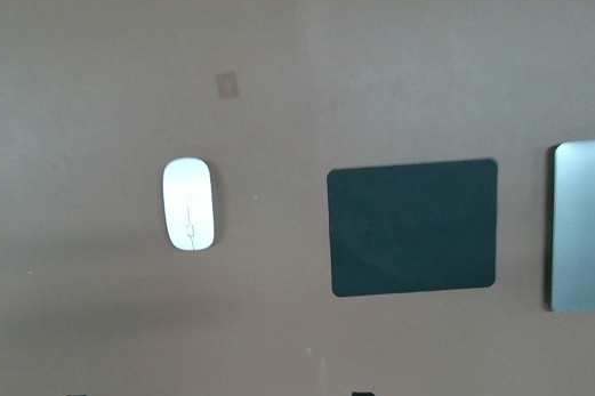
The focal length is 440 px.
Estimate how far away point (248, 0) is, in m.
0.505
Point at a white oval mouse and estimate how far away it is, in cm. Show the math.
Location: (187, 205)
Edges: (184, 157), (192, 250)
Size in the image = √((192 − 184)² + (250 − 157)²) = 93 px
Actual size ≈ 11.5 cm
Depth = focal length × actual size ÷ size in the image = 440 × 11.5 ÷ 93 = 54.4 cm
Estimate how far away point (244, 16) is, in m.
0.508
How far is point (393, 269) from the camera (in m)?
0.557
